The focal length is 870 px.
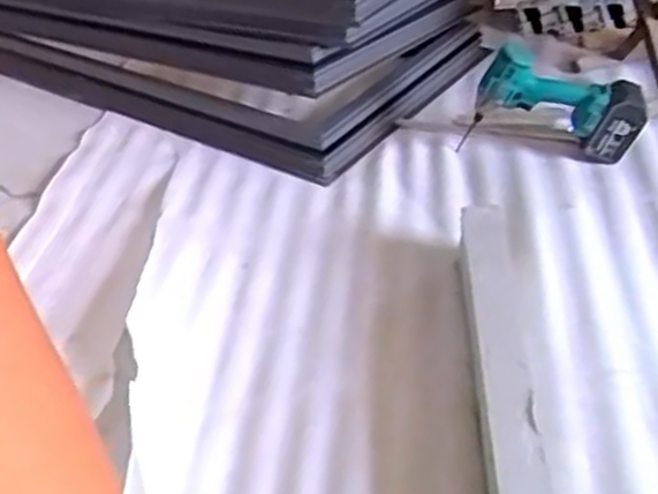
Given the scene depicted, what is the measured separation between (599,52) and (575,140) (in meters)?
0.36

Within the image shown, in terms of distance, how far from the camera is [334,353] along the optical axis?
1.18 m

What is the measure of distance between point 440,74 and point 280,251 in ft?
2.12

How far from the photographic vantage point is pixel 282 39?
1.52 m

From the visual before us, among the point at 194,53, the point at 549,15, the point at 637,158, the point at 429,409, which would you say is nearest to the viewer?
the point at 429,409

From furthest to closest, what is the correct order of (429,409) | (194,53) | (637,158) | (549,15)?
(549,15) > (194,53) > (637,158) > (429,409)

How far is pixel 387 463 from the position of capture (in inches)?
40.60

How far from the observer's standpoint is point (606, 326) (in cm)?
135.0

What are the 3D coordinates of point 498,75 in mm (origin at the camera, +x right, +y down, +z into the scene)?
(275, -278, 1428)

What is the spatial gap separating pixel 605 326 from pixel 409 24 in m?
0.75

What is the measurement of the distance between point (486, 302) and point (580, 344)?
12.5cm

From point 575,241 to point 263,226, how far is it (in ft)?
1.63

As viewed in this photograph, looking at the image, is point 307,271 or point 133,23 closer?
point 307,271

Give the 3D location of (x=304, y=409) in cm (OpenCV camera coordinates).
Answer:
(-3.1, 21.0, 113.3)

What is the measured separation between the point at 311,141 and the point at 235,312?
365 mm

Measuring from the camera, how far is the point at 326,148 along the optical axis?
154.4cm

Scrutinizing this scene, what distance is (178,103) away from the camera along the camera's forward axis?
1.70 meters

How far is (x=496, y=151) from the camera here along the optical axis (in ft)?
5.02

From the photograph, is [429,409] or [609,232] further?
[609,232]

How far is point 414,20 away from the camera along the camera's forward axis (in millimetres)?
1781

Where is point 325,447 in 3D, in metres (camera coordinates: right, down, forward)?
(-0.004, 0.248, 1.081)

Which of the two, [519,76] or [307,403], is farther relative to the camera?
[519,76]

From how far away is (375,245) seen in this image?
1338 millimetres
